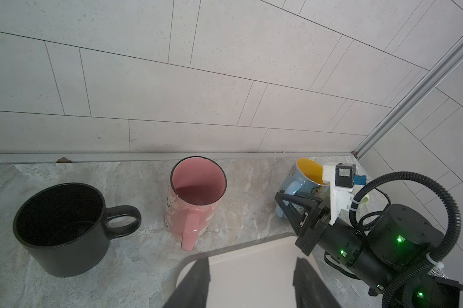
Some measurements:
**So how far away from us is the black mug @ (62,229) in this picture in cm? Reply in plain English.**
About 29.5 cm from the camera.

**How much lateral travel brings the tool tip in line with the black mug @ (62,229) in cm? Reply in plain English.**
27.4 cm to the left.

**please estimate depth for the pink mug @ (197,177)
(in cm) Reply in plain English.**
35.7 cm, roughly.

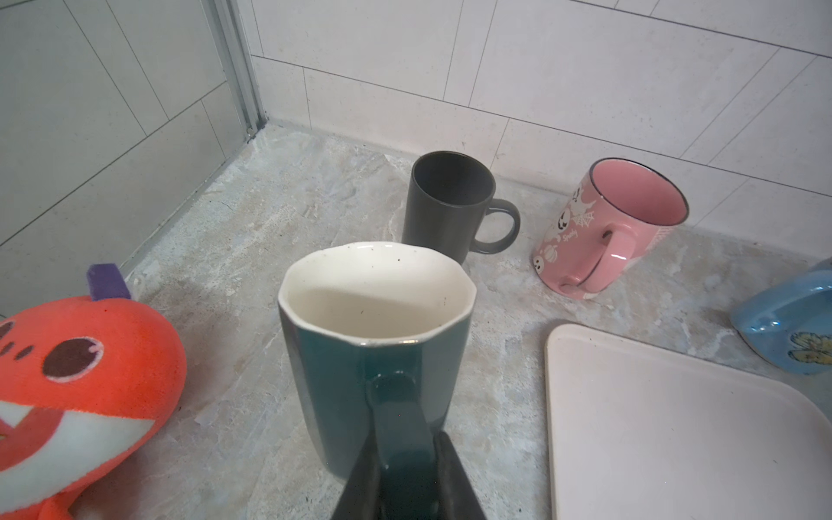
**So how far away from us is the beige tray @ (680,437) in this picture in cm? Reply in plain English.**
About 25.4 cm from the camera.

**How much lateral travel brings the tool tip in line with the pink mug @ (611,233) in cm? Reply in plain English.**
17.9 cm to the right.

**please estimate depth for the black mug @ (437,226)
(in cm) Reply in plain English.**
27.6 cm, roughly.

